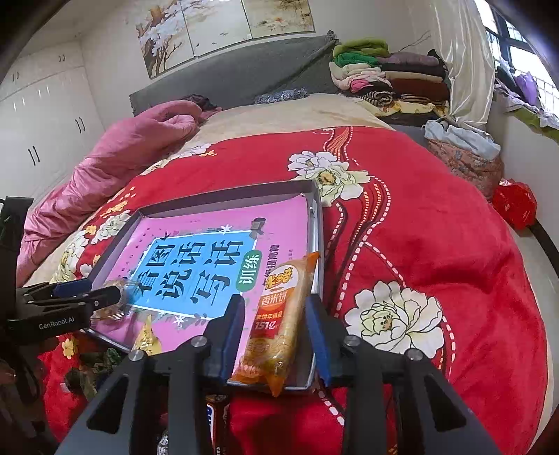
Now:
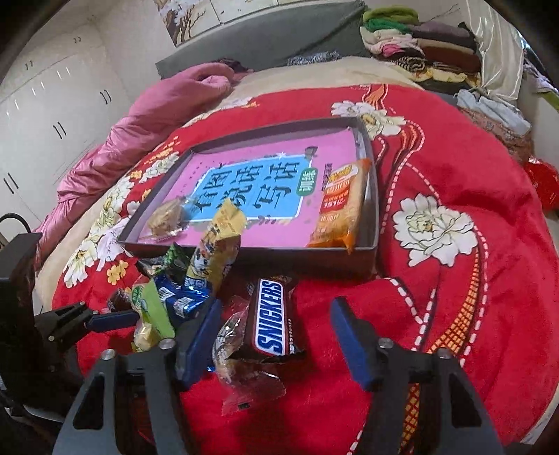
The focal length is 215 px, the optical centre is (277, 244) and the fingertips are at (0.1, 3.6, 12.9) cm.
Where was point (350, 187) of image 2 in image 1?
[286, 305]
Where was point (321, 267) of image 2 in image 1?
[254, 391]
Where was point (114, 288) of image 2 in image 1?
[68, 363]
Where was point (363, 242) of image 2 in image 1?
[297, 377]
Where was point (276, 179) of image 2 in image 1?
[217, 264]
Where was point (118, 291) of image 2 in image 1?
[71, 370]
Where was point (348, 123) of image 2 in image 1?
[302, 188]
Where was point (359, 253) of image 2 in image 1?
[290, 392]
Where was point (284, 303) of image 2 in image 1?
[214, 431]
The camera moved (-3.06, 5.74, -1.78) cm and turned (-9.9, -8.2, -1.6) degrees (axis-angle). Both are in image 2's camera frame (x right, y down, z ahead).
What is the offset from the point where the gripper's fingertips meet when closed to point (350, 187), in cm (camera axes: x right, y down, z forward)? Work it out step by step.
Match in image 1: (286, 305)
Lens distortion: small
With the camera's turn undone = (286, 305) rotated by (9.9, 8.2, 1.6) degrees = (315, 268)
Parallax in y = 268 - 187 = 81 px
Pixels from centre = 268 - 244 = 24 px
Depth = (focal length * move down - pixels from centre * move ahead) / parallax = (215 * 5.74 - 24 * (-1.78)) / 81 = (1234.1 - (-42.72)) / 81 = 1276.82 / 81 = 15.8 cm
Right of the camera: about 5.7 cm
Down from the camera: about -4.5 cm
From the fingertips = (right, down, depth) - fingertips = (5.7, -4.5, 15.8) - (0.1, 3.6, 12.9) = (5.6, -8.1, 2.9) cm
Would closing now pinch that exact spot? no
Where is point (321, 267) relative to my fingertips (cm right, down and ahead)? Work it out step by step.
Match in image 1: (254, 391)
Lens distortion: too large to triangulate
Depth: about 14.9 cm
Right of the camera = (x - centre x) * depth / focal length = (321 - 277) * 14.9 / 215 = 3.0 cm
Down from the camera = (y - centre y) * depth / focal length = (267 - 244) * 14.9 / 215 = 1.6 cm
From the fingertips = (right, down, depth) - fingertips = (3.0, 1.6, 14.9) - (0.1, 3.6, 12.9) = (2.9, -2.0, 2.0) cm
Would closing now pinch that exact spot? no
